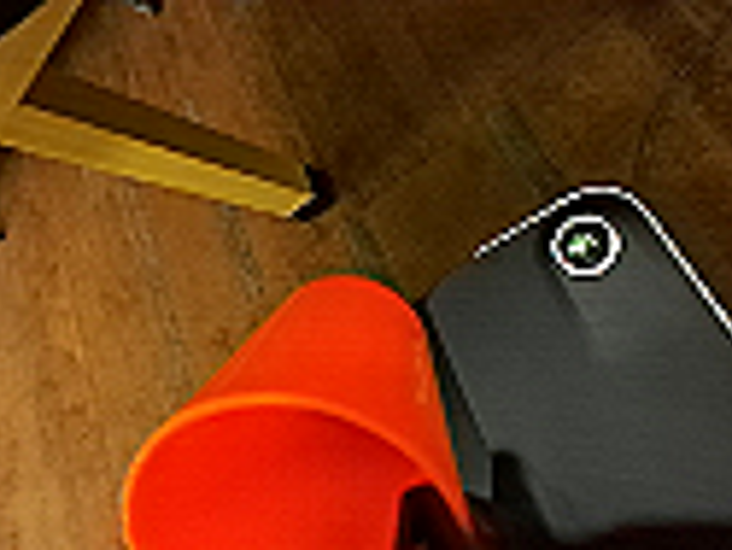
The actual distance between the spot at (307,248) and the spot at (79,313) is close to 94.7 centimetres.
The distance from the camera to the spot at (219,166) comes out to 80.7 centimetres.
The spot at (529,488) appears at a camera distance of 47.3 centimetres.
Taking depth into account, the spot at (529,488) and the spot at (371,260) are 55.6 centimetres apart.
The spot at (307,248) appears at a camera distance of 106.3 centimetres.
The vector from the spot at (131,137) to the spot at (2,412) has a length of 168.1 centimetres.
Depth-wise, of the spot at (2,412) and the spot at (371,260), the nearer is the spot at (371,260).
